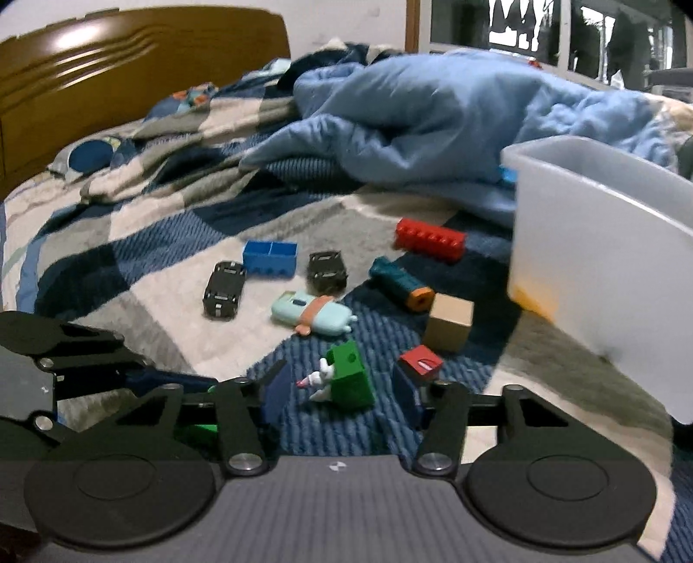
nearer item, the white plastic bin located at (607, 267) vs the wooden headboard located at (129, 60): white plastic bin
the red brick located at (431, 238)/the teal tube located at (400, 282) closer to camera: teal tube
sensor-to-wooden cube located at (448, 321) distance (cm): 21
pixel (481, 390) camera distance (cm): 19
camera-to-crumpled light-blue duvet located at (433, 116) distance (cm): 33
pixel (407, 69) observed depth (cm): 34
